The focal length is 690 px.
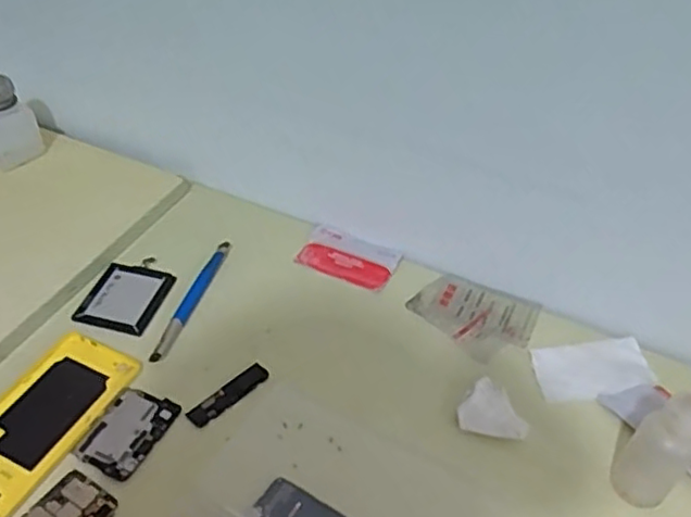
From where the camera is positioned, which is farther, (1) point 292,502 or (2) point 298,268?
(2) point 298,268

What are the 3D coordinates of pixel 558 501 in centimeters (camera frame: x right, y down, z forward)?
(14.0, 15.9, 45.0)

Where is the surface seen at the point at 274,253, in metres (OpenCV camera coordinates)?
(-0.064, -0.004, 0.615)

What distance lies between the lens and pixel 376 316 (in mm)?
567

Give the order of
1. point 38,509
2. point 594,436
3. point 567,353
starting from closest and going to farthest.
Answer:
point 38,509 → point 594,436 → point 567,353

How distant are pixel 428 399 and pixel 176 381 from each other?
187mm

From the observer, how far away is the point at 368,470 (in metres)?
0.463

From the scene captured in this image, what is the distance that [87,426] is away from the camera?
0.485 meters

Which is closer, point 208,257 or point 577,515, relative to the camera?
point 577,515

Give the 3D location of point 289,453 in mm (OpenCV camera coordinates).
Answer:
(-38, 134, 472)

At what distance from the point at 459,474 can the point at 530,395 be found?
0.090 meters

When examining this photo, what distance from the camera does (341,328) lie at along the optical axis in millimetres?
557

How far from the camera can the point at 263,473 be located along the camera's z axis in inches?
17.98

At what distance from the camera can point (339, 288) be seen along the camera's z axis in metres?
0.591

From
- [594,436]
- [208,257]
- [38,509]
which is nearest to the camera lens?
[38,509]

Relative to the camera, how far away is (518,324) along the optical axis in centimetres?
55.9

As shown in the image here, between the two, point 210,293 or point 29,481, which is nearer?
point 29,481

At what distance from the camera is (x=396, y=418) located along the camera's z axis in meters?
0.494

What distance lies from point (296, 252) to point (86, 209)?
30.3 cm

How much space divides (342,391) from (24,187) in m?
0.444

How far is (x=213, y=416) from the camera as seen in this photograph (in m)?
0.494

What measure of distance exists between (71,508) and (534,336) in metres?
0.358

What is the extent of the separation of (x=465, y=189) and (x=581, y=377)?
42.2 cm
